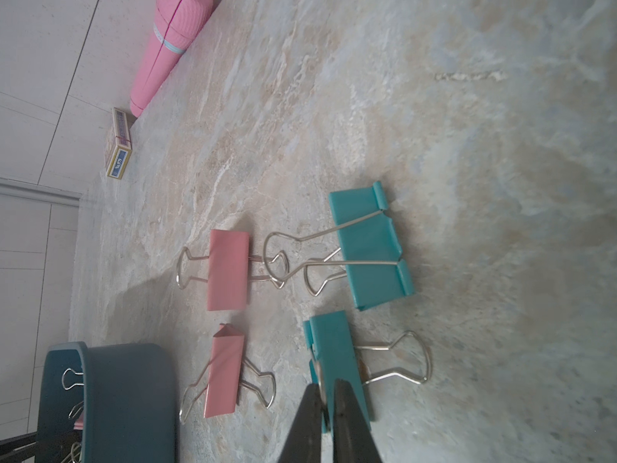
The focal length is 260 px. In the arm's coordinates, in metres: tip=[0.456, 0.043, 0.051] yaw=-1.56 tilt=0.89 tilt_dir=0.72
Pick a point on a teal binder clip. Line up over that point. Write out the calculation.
Teal binder clip: pixel (337, 353)
Going straight down, the gripper lands at: (373, 372)
Error right in the picture ≈ -0.011 m
Error up in the picture ≈ 0.009 m
Picture right, in the arm's axes = (cos(yaw), sin(yaw)) = (cos(-1.56), sin(-1.56)) = (0.011, -1.000)
Picture up, in the arm's axes = (-sin(yaw), cos(yaw)) = (1.000, 0.011)
Move = error right × picture right + error up × picture up = -0.011 × (0.011, -1.000) + 0.009 × (1.000, 0.011) = (0.009, 0.011) m
Goal = tip + move = (0.456, 0.043) + (0.009, 0.011) = (0.465, 0.054) m
Length of the move = √(0.009² + 0.011²) = 0.014 m
Lined up before the move (within 0.02 m)? 0.014 < 0.02, so yes
